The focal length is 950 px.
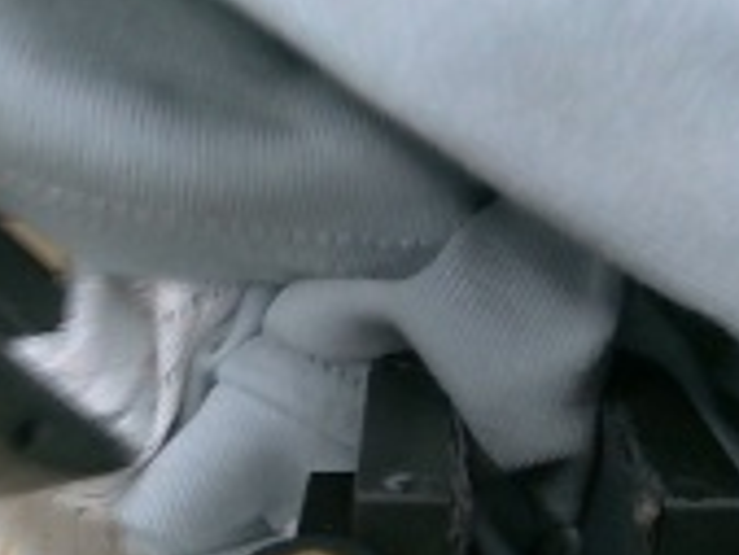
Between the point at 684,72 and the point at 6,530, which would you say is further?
the point at 6,530

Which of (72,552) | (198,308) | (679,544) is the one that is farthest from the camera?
(72,552)

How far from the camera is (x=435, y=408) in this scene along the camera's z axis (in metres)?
0.083

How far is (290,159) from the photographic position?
7.9 cm

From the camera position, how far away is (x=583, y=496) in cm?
8.6

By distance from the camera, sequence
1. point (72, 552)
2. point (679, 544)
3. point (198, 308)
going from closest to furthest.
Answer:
1. point (679, 544)
2. point (198, 308)
3. point (72, 552)

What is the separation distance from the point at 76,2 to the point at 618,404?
55 millimetres

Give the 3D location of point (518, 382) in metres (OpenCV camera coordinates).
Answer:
(0.013, 0.009, 0.084)

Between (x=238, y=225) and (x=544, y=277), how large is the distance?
0.089 ft

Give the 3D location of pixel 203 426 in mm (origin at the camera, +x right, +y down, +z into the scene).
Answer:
(-16, 14, 91)

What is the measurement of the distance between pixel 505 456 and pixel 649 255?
2.3 cm

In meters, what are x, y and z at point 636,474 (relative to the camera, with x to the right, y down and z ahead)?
(0.021, 0.015, 0.073)

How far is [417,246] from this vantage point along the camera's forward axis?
0.282 ft

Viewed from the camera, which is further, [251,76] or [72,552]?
[72,552]

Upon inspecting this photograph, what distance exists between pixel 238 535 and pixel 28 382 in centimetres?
2.7

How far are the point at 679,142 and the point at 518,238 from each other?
1.7 centimetres

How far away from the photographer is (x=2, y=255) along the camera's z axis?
96 millimetres

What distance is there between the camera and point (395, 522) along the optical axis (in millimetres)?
70

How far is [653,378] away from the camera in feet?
0.284

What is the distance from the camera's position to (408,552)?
0.228 feet

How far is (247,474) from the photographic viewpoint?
0.093m

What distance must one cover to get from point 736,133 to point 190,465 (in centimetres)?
5.7
